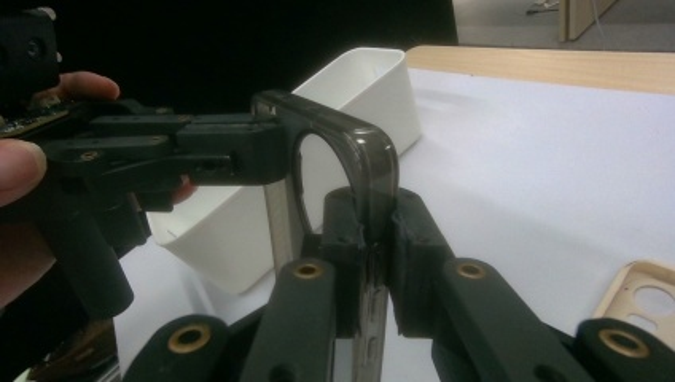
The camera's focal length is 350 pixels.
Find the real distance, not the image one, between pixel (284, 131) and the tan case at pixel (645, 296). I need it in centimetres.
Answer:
approx 22.1 centimetres
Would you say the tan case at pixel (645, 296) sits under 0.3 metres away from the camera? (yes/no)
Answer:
Yes.
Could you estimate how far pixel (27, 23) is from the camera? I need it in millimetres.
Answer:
It's roughly 144 millimetres from the lens.
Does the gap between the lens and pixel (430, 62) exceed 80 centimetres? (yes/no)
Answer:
No.
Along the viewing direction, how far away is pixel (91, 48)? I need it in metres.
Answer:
The depth is 0.692 metres.
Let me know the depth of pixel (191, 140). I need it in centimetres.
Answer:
It's roughly 13.3 centimetres from the lens.
